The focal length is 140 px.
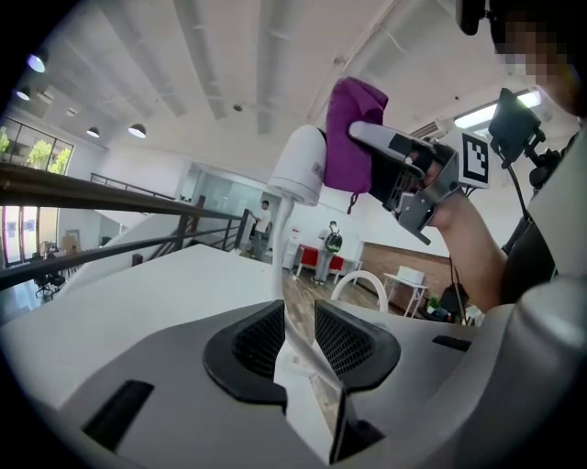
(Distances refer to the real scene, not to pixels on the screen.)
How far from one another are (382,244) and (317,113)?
155.49 inches

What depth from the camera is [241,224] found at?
4.022 metres

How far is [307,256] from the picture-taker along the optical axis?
12.232 feet

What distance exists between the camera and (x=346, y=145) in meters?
0.159

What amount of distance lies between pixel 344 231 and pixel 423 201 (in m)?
4.990

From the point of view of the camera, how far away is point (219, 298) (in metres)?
0.473

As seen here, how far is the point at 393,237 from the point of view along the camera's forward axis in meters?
3.599

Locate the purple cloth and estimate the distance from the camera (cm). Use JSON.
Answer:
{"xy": [347, 160], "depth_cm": 16.6}

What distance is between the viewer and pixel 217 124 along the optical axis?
3.544m

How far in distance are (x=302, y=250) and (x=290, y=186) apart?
3.611m

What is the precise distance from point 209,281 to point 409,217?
2.377 ft

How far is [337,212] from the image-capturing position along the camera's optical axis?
4824 millimetres

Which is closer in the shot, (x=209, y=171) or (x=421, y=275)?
(x=421, y=275)

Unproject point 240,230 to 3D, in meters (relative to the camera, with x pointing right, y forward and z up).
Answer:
(-1.760, 4.035, 0.115)

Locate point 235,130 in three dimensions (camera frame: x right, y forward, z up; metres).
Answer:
(-2.121, 3.769, 3.488)

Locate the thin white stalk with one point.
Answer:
(278, 246)

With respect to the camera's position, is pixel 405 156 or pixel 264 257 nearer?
pixel 405 156

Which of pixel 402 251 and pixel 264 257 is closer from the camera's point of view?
pixel 402 251

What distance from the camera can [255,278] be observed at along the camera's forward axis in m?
0.779
